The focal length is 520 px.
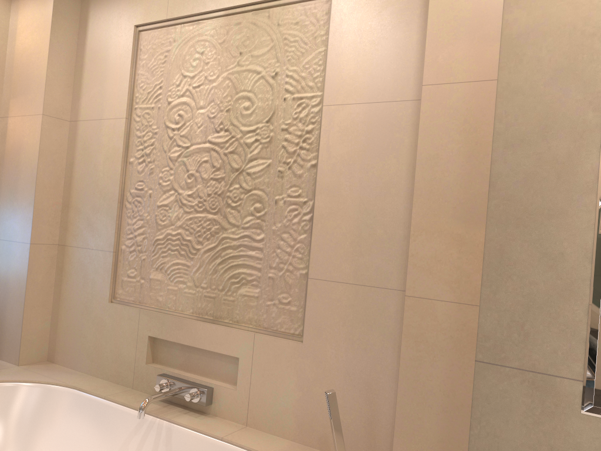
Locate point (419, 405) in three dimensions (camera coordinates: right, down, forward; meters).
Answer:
(0.35, 0.53, 1.53)

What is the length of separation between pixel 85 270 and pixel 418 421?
1.78 metres

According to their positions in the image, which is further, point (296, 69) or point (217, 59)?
point (217, 59)

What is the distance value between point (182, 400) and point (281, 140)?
1.16 meters

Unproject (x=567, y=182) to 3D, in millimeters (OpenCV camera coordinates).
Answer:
(350, -56, 681)

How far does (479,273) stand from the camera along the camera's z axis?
1463 millimetres

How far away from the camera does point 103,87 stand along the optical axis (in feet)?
8.45

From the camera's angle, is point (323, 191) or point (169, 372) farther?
point (169, 372)

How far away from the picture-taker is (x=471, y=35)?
1.52 m

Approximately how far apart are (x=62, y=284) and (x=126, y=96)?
100 centimetres

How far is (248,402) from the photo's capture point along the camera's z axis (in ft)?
6.62

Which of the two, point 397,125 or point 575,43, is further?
point 397,125

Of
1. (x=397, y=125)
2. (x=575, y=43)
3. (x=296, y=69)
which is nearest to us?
(x=575, y=43)

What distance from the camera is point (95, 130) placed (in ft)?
8.48

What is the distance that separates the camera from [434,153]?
155cm

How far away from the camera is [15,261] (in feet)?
8.56

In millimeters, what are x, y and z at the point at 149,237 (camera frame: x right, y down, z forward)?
(-692, 55, 2385)

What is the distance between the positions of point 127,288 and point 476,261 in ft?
5.38

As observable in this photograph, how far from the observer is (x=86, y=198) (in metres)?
2.59

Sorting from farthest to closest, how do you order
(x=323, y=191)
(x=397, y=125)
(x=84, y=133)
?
(x=84, y=133), (x=323, y=191), (x=397, y=125)

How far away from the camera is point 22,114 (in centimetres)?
266

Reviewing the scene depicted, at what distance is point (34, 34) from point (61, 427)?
1911mm

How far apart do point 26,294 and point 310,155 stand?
1617mm
